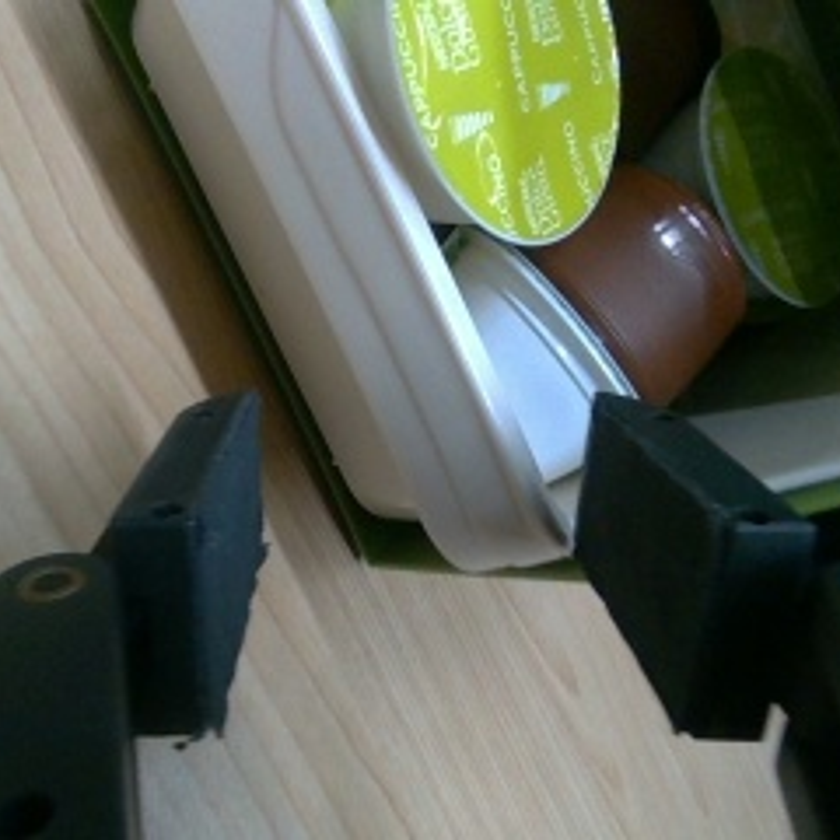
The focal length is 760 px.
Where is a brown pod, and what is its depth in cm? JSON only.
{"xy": [642, 271], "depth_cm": 12.7}
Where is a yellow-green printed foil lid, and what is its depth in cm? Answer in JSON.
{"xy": [782, 180], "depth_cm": 15.0}
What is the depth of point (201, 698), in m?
0.074
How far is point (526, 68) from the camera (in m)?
0.113
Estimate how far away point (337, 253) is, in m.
0.111
